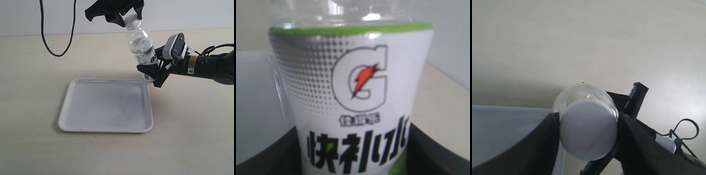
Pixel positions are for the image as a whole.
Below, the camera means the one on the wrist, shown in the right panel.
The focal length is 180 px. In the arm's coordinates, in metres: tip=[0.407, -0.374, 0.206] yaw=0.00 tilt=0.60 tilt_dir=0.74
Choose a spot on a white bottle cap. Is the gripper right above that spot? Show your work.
White bottle cap: pixel (588, 129)
Spot straight below the gripper: (590, 127)
Offset right in the image: about -0.010 m
Offset up in the image: about 0.003 m
Image right, in the arm's axes = (cos(yaw), sin(yaw)) = (cos(0.00), sin(0.00)) = (1.000, 0.000)
Image up, in the arm's axes = (-sin(yaw), cos(yaw)) = (0.000, 1.000)
Move = offset right * image right + offset up * image up = -0.010 * (1.000, 0.000) + 0.003 * (0.000, 1.000) = (-0.010, 0.003) m
Target = tip + move = (0.407, -0.374) + (-0.010, 0.003) = (0.397, -0.371) m
Distance to move = sqrt((-0.010)^2 + 0.003^2) = 0.010 m
Lined up (within 0.02 m)? 0.010 < 0.02, so yes
